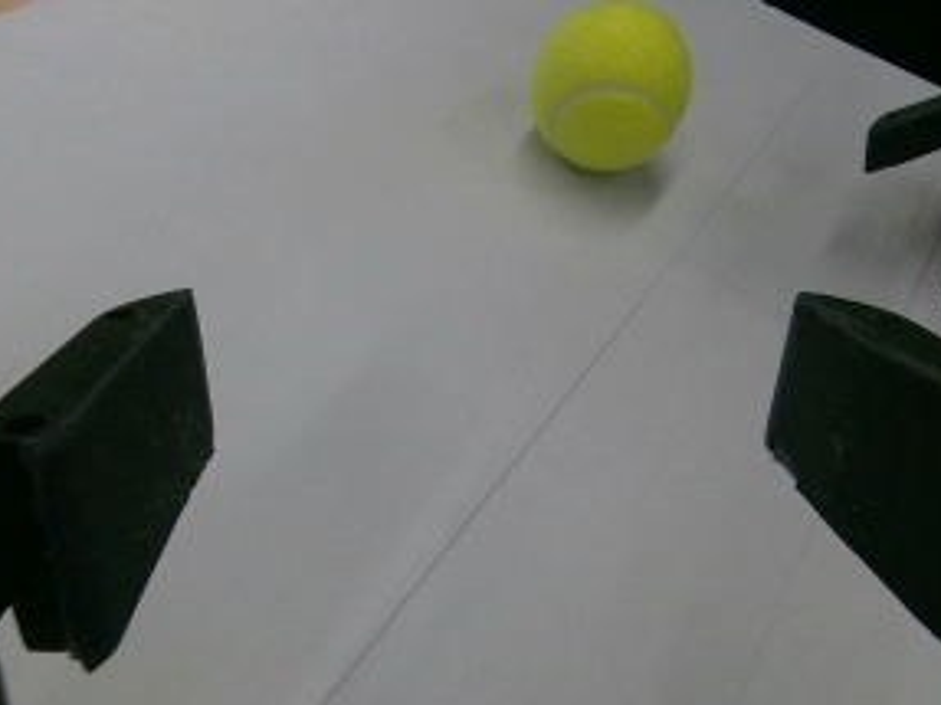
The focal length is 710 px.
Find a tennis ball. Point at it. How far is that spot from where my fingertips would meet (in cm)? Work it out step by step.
Where the fingertips would meet: pixel (477, 362), depth ≈ 10.8 cm
Tennis ball: pixel (611, 77), depth ≈ 27.4 cm
Forward = object depth − fingertip depth = 27.4 − 10.8 = 16.6 cm
Right of the fingertips ≈ 5.9 cm
Down from the fingertips ≈ -11.8 cm
Straight-line distance = √(forward² + right² + down²) = √(16.6² + 5.9² + (-11.8)²) = 21.2 cm
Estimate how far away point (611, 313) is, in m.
0.277
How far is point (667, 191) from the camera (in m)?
0.325
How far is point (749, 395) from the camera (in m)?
0.266
